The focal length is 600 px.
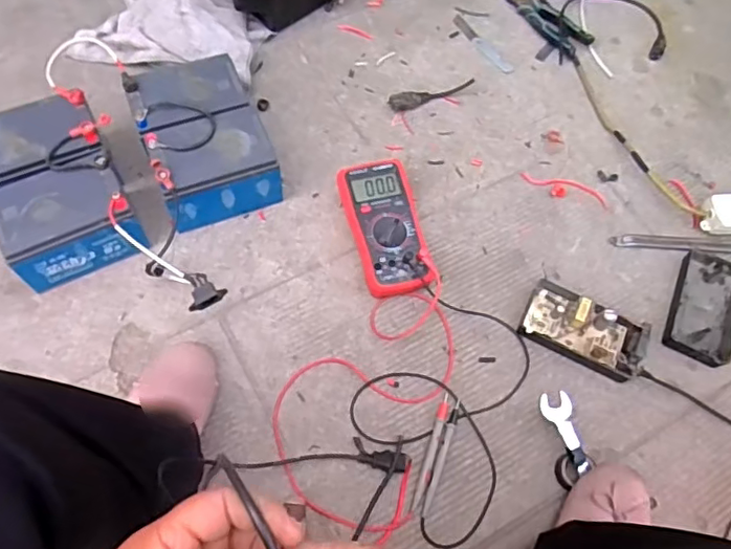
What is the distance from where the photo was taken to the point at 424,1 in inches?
40.56

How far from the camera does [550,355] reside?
765 mm

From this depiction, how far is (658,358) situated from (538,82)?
476 mm

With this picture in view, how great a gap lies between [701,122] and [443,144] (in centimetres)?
42.3

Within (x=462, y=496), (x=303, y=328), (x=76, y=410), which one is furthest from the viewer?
(x=303, y=328)

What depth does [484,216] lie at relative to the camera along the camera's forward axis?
85.7cm

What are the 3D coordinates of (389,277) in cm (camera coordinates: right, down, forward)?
(3.0, 0.3, 76.6)

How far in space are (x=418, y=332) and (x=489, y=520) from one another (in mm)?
235

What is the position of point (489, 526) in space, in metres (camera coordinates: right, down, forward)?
(0.140, 0.284, 0.671)

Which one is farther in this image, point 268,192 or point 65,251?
point 268,192

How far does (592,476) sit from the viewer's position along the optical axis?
66.1 centimetres

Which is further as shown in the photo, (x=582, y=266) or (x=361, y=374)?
(x=582, y=266)

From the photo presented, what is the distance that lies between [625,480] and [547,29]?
72.7 cm

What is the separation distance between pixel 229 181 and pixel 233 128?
0.072 metres

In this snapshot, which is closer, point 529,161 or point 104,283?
point 104,283

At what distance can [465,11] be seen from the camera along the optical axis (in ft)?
3.365

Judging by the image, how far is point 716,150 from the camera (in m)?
0.928

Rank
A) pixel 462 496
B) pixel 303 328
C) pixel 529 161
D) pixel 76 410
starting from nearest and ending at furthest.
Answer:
pixel 76 410 → pixel 462 496 → pixel 303 328 → pixel 529 161

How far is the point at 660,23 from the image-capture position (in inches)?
40.82

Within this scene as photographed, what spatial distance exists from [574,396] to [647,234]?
274 mm

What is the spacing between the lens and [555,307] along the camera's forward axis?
2.547ft

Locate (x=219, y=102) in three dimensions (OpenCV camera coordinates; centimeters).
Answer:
(-19.3, -22.7, 78.5)

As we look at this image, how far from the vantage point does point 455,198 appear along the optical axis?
2.837 feet
